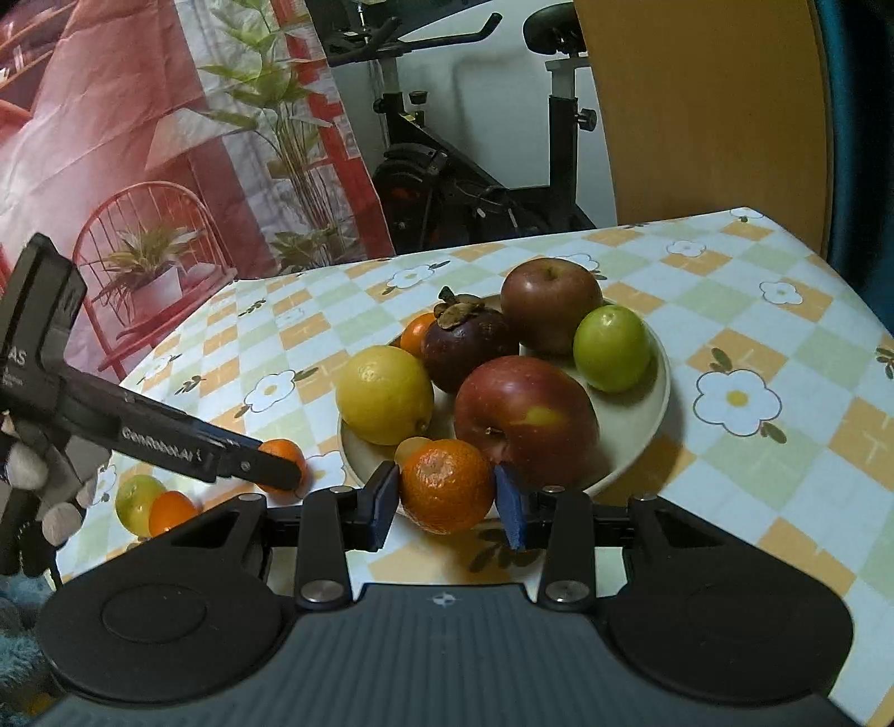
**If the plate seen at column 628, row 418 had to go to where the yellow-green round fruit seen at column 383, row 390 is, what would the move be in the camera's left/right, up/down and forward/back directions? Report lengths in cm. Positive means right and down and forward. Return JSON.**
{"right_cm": -12.7, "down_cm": -1.4, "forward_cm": 1.4}

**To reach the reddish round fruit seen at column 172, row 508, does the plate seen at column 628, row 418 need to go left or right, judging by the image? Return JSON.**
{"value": "left"}

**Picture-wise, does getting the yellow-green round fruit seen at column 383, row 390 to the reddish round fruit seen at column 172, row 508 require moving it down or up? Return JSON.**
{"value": "down"}

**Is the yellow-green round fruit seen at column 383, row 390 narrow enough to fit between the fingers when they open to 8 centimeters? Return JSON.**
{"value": true}

